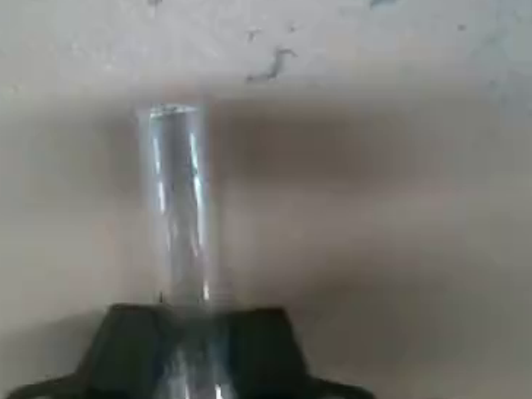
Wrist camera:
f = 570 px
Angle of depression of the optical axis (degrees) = 79
